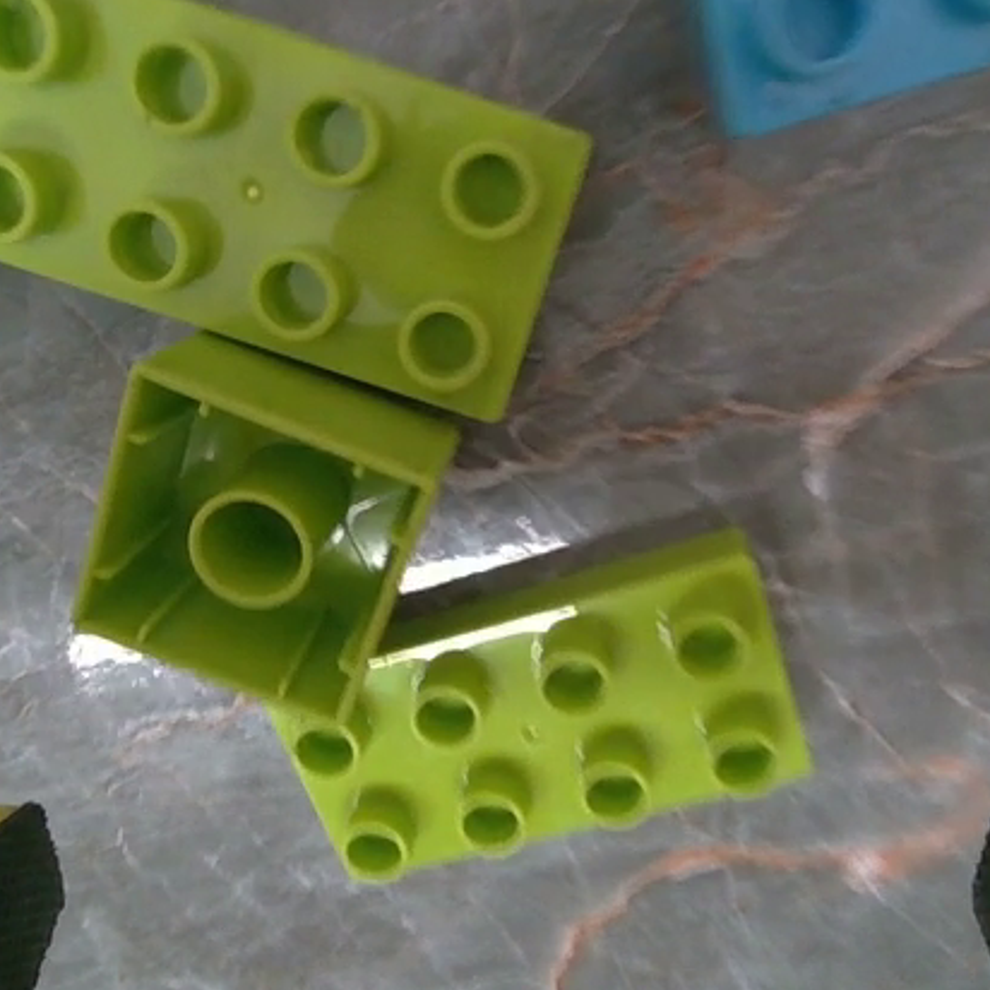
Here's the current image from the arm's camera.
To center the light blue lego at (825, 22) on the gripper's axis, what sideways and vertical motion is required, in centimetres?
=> 3 to the right, 7 up
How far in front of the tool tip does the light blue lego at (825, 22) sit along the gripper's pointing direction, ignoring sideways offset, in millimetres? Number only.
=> 21
